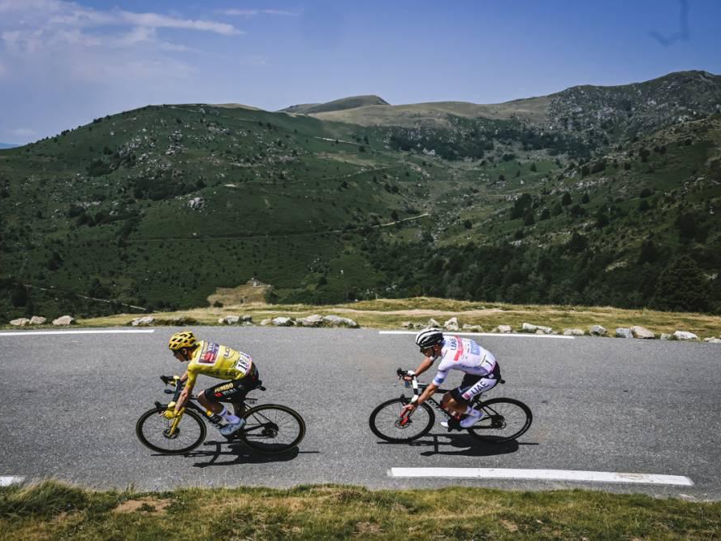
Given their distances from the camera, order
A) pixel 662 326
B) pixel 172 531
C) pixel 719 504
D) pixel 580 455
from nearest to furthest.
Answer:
pixel 172 531
pixel 719 504
pixel 580 455
pixel 662 326

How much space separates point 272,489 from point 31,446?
5.07 m

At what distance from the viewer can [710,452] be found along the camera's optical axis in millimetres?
9693

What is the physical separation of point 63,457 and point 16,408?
105 inches

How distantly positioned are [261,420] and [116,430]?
3137 mm

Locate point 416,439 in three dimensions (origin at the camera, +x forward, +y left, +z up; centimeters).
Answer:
(992, -111, -339)

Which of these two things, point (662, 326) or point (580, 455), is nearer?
point (580, 455)

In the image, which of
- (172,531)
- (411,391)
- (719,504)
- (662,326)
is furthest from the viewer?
(662,326)

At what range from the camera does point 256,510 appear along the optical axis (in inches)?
277

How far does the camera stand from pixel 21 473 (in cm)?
847

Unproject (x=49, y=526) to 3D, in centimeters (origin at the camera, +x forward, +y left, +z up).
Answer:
(643, 414, -341)

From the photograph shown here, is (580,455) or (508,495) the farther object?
(580,455)

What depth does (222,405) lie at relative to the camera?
364 inches

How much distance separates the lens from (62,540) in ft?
20.1

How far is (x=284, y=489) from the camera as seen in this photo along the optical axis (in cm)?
805

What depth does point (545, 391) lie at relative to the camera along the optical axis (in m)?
12.1

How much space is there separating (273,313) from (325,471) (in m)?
12.4

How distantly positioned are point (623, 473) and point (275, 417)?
6394 mm

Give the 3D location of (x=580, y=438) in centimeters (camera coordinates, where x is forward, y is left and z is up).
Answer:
(1009, -444, -339)

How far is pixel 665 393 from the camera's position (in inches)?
477

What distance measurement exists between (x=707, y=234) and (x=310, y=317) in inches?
3392

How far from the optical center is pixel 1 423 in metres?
10.0

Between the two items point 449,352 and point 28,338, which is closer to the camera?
point 449,352
